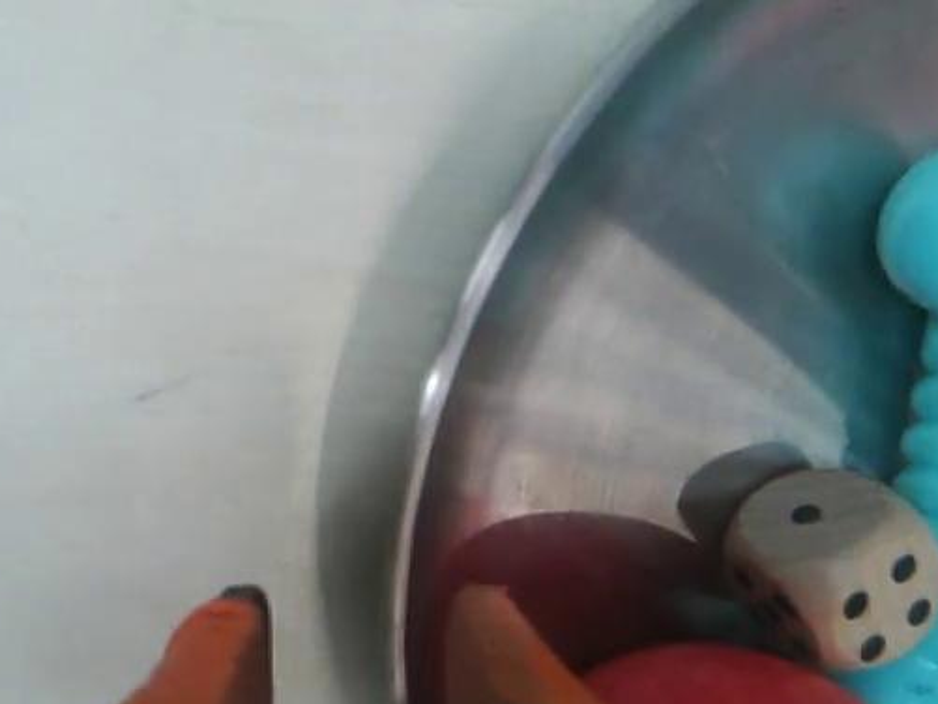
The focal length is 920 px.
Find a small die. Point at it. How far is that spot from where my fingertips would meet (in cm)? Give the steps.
Where the fingertips would meet: at (369, 653), depth ≈ 12.0 cm
Small die: at (835, 562), depth ≈ 14.8 cm
Ahead = object depth − fingertip depth = 14.8 − 12.0 = 2.8 cm
Right of the fingertips ≈ 7.5 cm
Down from the fingertips ≈ -0.7 cm
Total distance = √(ahead² + right² + down²) = √(2.8² + 7.5² + (-0.7)²) = 8.0 cm
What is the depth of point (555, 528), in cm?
16.3
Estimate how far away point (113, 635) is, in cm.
16.3
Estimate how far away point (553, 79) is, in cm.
16.2
